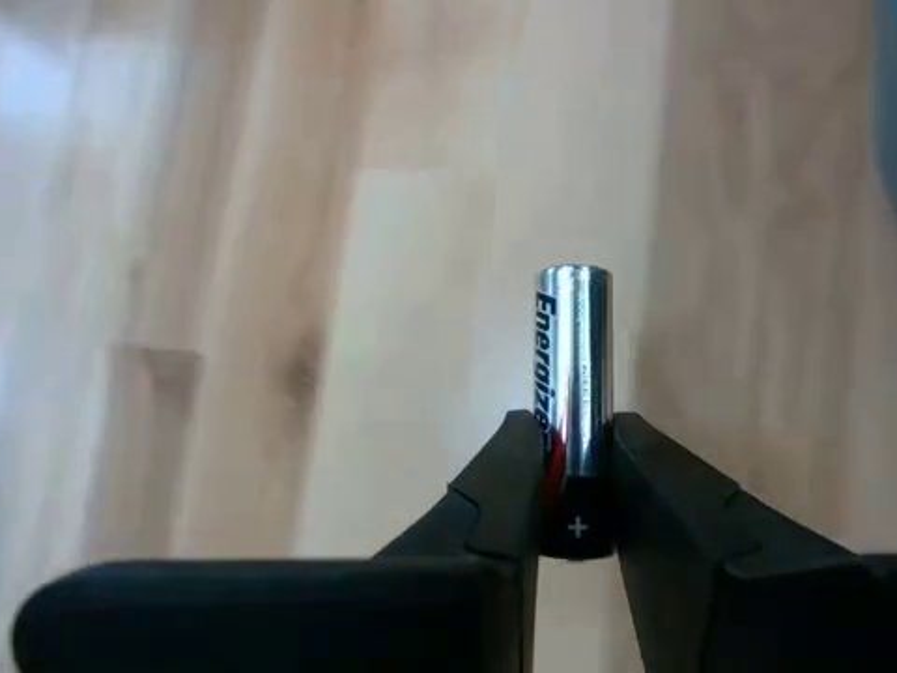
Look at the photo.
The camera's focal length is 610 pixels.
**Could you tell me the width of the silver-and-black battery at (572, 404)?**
Probably around 1.3 cm.

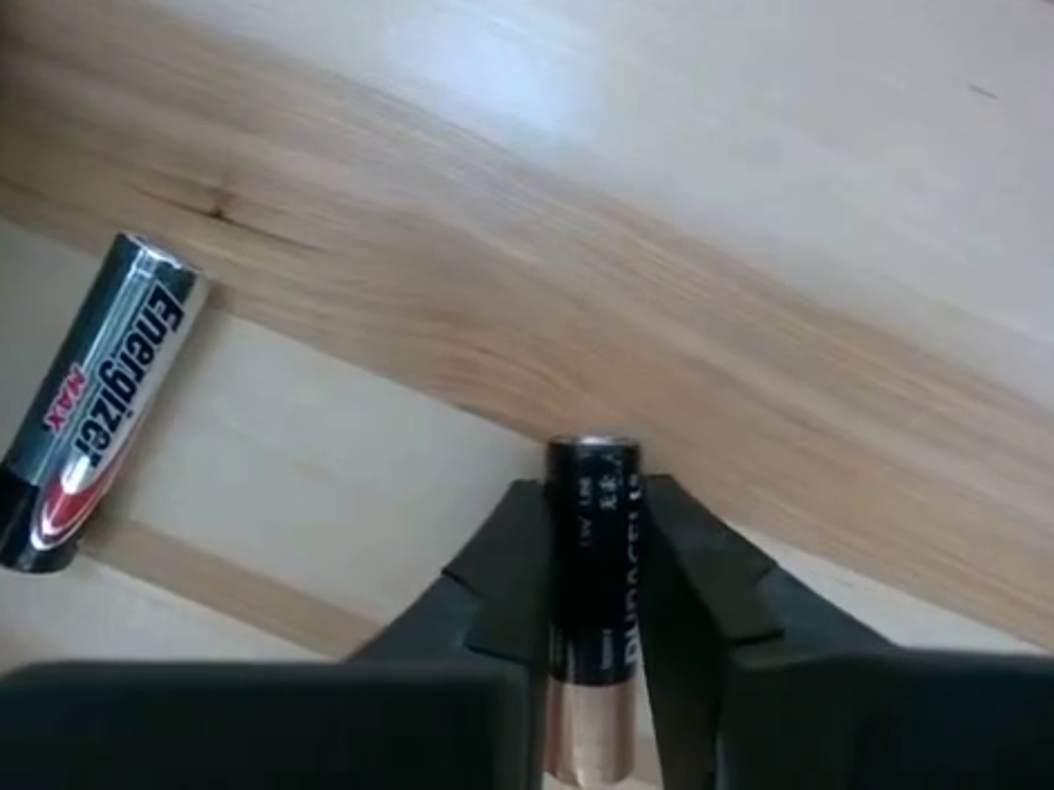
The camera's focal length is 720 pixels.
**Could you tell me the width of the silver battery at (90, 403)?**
Probably around 1.3 cm.

